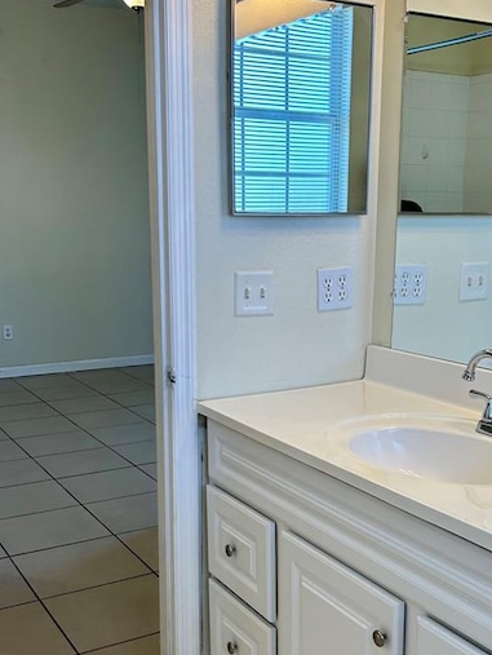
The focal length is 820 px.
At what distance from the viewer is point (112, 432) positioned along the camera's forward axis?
468cm

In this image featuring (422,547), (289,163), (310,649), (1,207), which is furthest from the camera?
(1,207)

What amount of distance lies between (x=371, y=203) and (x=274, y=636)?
1.13 metres

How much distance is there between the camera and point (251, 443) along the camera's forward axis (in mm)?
1835

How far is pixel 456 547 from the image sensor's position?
1258mm

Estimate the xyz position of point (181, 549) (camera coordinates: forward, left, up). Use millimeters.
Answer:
(2055, 166, -570)

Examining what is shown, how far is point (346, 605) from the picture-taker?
5.07 ft

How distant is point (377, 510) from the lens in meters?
1.44

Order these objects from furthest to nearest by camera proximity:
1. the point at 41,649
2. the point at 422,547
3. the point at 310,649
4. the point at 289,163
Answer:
the point at 41,649, the point at 289,163, the point at 310,649, the point at 422,547

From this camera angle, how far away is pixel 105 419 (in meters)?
4.97

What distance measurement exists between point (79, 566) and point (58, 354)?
3518 mm

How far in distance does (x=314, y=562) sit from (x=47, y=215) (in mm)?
4938

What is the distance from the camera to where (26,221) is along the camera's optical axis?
6.07 m

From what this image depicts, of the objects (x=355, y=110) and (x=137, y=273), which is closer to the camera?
(x=355, y=110)

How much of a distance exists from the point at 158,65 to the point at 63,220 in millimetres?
4457

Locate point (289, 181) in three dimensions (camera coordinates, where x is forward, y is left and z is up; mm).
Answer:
(2053, -109, 356)

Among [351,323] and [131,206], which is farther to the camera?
[131,206]

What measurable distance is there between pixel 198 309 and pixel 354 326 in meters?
0.47

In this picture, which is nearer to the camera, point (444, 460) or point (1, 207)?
point (444, 460)

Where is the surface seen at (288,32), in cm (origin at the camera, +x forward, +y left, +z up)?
(200, -10, 69)

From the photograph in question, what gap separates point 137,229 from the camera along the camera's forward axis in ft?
21.2

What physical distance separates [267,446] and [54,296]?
474cm

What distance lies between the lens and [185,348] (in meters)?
1.97
